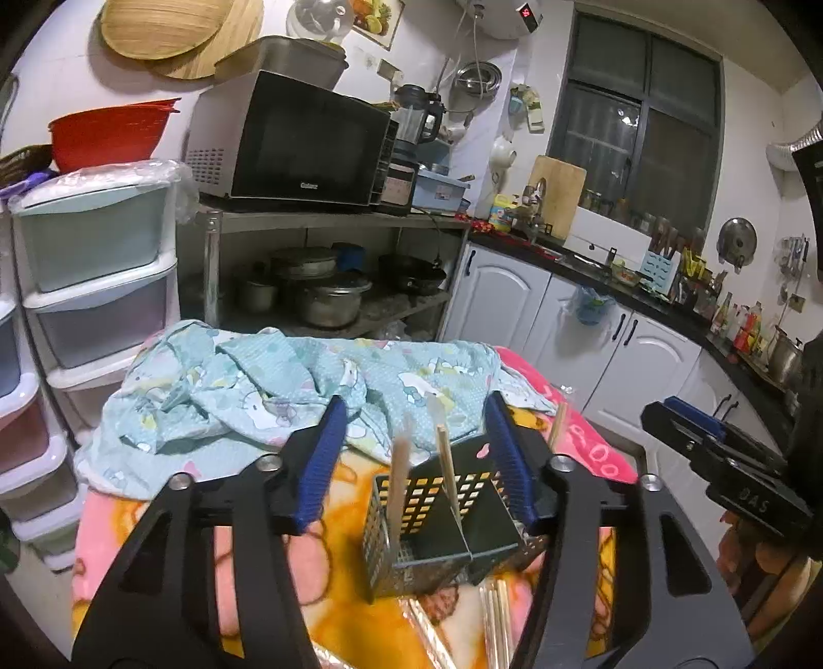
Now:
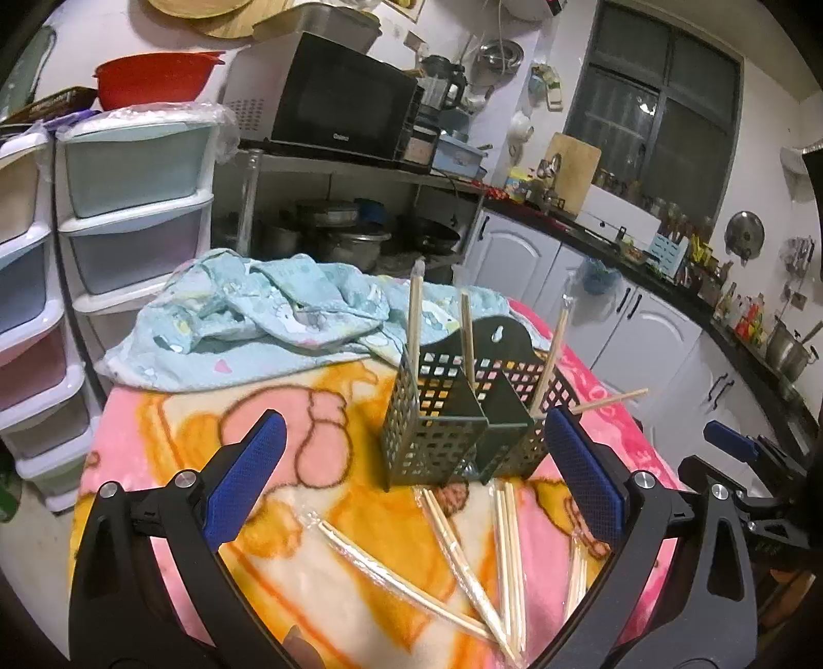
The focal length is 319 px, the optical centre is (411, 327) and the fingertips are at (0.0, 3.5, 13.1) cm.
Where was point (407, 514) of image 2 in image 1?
[392, 625]
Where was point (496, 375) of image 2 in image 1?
[482, 486]
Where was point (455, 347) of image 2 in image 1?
[434, 471]
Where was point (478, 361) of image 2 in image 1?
[462, 477]
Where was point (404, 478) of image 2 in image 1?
[388, 592]
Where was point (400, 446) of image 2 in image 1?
[380, 572]
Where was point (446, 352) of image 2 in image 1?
[424, 476]
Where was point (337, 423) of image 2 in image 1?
[315, 533]
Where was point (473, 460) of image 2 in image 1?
[462, 570]
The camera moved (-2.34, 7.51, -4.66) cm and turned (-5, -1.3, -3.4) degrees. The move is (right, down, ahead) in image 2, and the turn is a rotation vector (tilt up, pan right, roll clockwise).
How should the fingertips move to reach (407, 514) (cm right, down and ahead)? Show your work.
In image 1: (392, 625)
Lens distortion: too large to triangulate
Estimated depth ≈ 25.9 cm
Right of the camera ≈ -0.4 cm
Down from the camera ≈ 17.3 cm
Offset = (right, down, depth) − fingertips = (-0.4, 17.3, 25.9) − (0.0, 3.5, 13.1) = (-0.4, 13.8, 12.8) cm
If I closed now, would that point be between the fingertips? no
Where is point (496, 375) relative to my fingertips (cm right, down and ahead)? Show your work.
In image 1: (482, 486)
Lens distortion: too large to triangulate
Estimated depth ≈ 32.2 cm
Right of the camera ≈ 8.9 cm
Down from the camera ≈ 5.0 cm
Offset = (right, down, depth) − fingertips = (8.9, 5.0, 32.2) − (0.0, 3.5, 13.1) = (8.9, 1.5, 19.1) cm
If I closed now, would that point be between the fingertips? no
